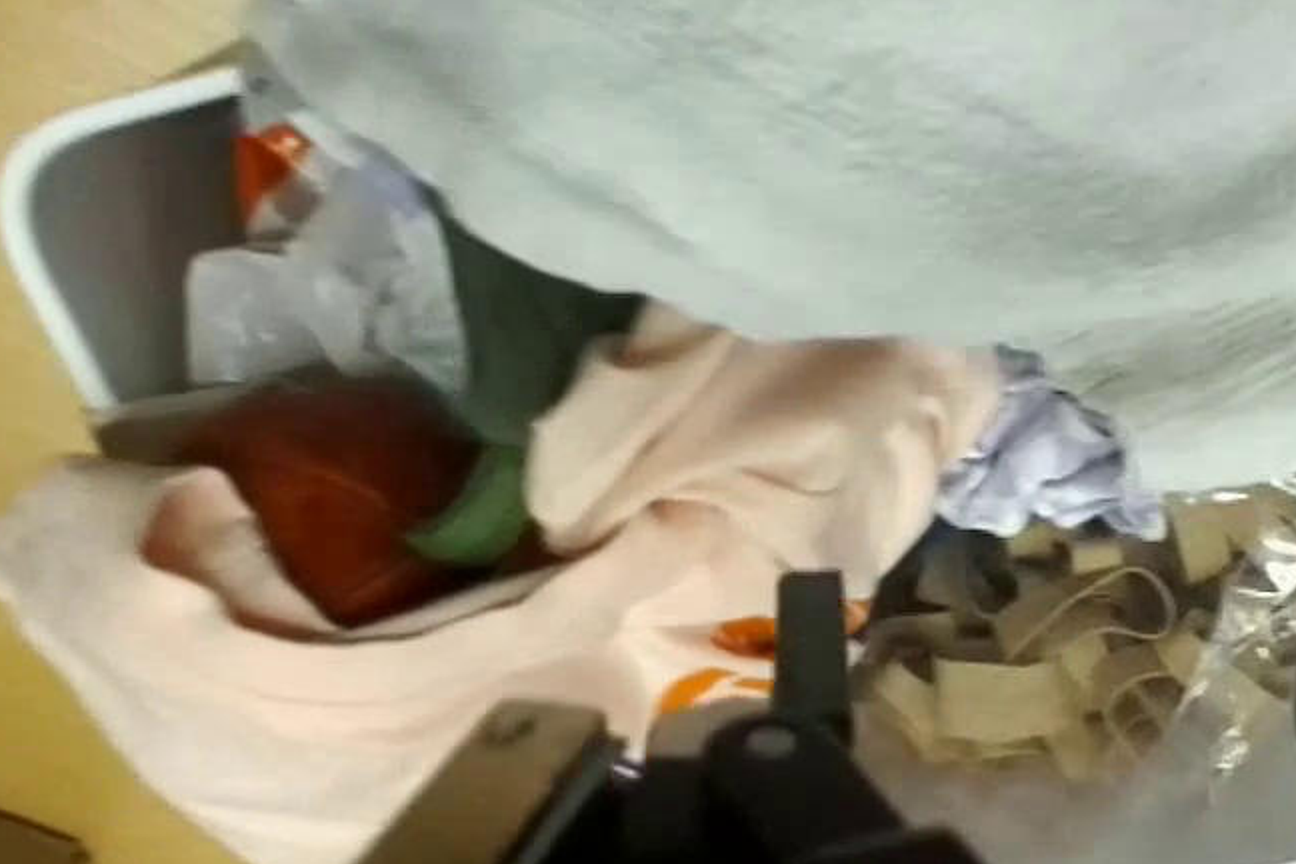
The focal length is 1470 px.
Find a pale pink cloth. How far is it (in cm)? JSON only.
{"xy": [437, 699], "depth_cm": 28.8}
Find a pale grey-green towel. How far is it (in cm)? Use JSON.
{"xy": [879, 69], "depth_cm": 25.3}
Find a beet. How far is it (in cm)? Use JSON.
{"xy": [351, 489], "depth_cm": 29.3}
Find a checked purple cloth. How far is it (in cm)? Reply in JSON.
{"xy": [1051, 467], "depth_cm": 37.1}
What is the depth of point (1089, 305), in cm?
29.3
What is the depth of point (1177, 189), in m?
0.29
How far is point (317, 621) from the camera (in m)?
0.28
